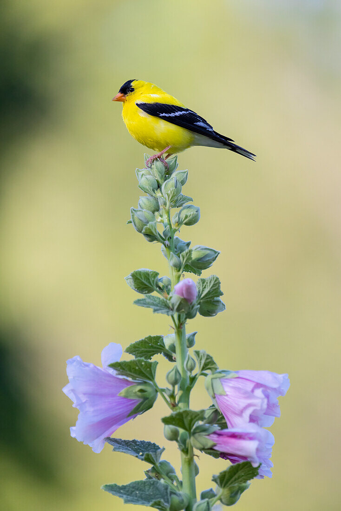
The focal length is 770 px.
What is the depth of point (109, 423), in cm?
59.1
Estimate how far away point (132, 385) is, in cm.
59.0
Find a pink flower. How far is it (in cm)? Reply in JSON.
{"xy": [97, 397], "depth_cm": 58.6}
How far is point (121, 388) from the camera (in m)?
0.594
